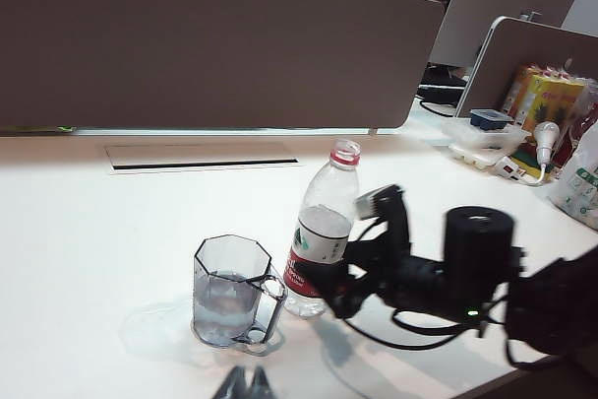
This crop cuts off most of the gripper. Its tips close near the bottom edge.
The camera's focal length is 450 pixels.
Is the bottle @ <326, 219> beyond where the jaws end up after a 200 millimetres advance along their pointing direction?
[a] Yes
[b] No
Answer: [a] Yes
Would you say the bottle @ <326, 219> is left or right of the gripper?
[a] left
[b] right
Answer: [b] right
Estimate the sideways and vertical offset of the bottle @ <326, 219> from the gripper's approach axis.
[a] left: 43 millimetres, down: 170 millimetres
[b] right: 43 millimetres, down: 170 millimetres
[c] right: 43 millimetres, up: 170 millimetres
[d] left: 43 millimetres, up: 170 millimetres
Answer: [b] right: 43 millimetres, down: 170 millimetres
